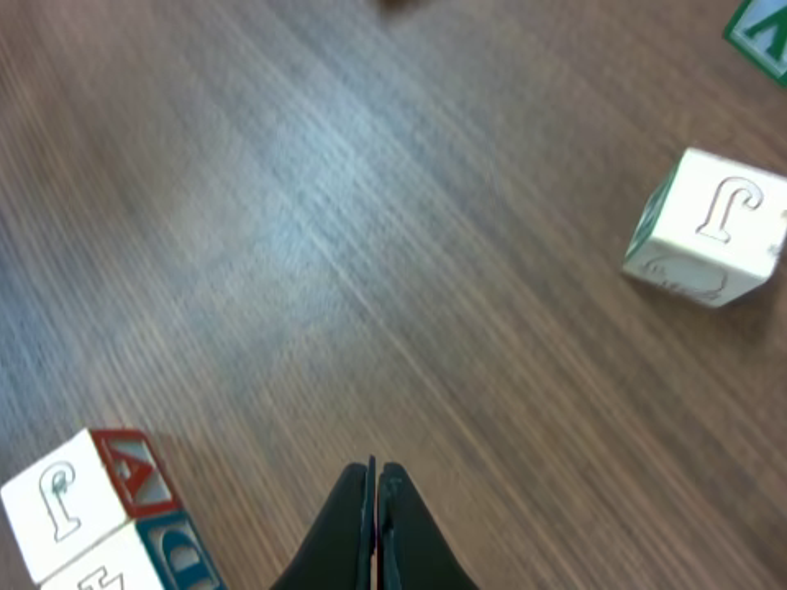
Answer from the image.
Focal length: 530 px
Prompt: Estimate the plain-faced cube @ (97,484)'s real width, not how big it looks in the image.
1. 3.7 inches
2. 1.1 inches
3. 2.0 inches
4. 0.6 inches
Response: 2

